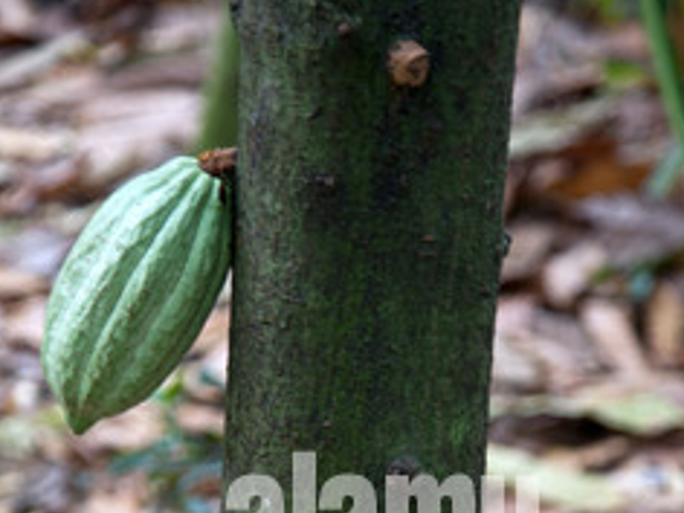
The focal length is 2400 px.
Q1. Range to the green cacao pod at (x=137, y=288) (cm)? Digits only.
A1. 132.6

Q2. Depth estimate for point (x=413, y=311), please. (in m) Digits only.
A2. 1.345

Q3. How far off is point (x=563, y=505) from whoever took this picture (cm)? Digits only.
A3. 266.3

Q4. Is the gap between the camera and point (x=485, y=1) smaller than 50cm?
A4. No.

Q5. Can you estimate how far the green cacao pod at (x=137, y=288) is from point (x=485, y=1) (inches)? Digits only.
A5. 9.8

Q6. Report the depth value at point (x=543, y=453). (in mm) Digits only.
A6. 2825

